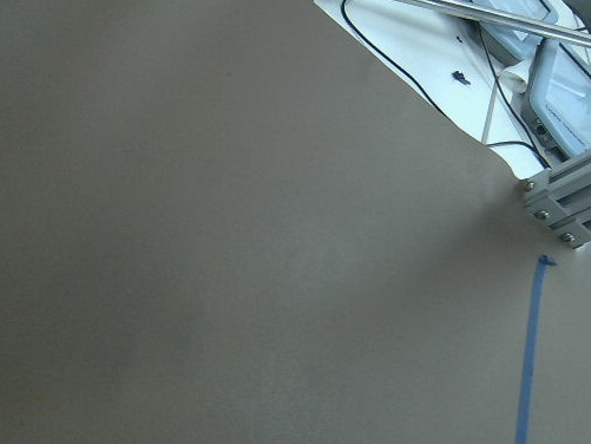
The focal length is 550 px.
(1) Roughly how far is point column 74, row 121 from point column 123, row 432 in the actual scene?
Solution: 14.8 cm.
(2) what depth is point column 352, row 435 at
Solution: 27.9 cm.
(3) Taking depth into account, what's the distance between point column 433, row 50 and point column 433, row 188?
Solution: 34.9 cm.
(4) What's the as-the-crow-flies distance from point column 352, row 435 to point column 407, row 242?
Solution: 13.5 cm.
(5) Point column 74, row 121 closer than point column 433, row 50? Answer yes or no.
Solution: Yes.
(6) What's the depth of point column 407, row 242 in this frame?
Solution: 36.3 cm.
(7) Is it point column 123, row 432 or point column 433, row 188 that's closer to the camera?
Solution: Point column 123, row 432.
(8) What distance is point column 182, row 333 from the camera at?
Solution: 25.3 cm.
